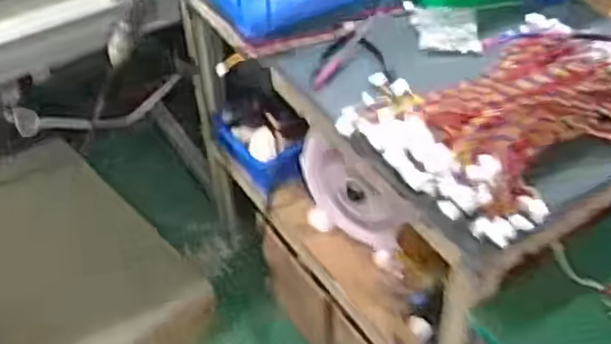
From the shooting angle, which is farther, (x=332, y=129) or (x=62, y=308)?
(x=62, y=308)

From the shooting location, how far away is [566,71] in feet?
3.295

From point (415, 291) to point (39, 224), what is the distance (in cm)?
101.4

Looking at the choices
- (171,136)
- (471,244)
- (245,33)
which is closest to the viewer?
(471,244)

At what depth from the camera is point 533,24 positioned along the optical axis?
1.134m

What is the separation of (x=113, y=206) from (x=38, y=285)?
0.276 metres

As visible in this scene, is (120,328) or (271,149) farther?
(120,328)

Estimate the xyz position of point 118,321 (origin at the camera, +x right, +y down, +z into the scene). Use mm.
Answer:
(-462, 369, 1768)

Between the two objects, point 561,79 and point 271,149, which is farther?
point 271,149

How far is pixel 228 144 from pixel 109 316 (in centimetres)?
58.5

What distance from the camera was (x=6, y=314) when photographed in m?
1.757

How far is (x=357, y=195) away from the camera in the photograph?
1.239 meters

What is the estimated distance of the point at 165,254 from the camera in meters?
1.729

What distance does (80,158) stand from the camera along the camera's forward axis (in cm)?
172.1

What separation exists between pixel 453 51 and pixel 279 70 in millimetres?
271

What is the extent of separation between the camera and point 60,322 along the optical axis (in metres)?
1.770

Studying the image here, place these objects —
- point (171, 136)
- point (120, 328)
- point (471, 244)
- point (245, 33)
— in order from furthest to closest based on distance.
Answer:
1. point (171, 136)
2. point (120, 328)
3. point (245, 33)
4. point (471, 244)

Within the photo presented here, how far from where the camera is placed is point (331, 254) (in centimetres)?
136.4

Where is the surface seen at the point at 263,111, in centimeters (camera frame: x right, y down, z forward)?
(-9.0, -12.9, 151.7)

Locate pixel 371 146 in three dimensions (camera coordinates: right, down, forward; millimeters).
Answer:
(86, -34, 953)

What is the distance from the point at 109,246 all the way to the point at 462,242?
1.108 metres

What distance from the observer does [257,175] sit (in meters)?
1.455

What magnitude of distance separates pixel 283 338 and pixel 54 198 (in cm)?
65.3
